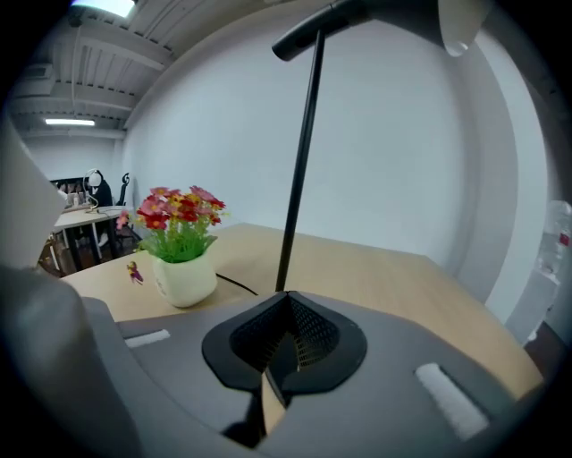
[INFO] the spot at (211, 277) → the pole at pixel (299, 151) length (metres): 0.237
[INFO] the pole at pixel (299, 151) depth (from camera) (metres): 0.119
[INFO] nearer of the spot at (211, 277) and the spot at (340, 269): spot at (211, 277)
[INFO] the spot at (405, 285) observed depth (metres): 0.260
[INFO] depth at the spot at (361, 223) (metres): 0.550
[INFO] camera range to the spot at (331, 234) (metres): 0.605
